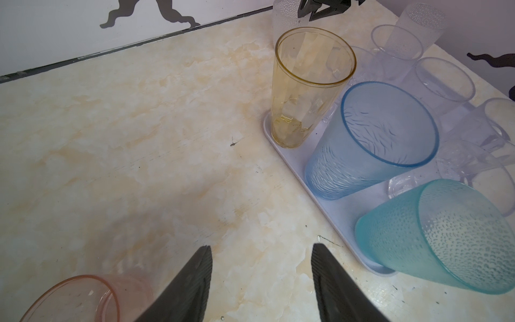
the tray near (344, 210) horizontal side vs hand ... right
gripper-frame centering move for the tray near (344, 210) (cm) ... right 12.2; down 9.6
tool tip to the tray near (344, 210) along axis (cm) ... 13.2
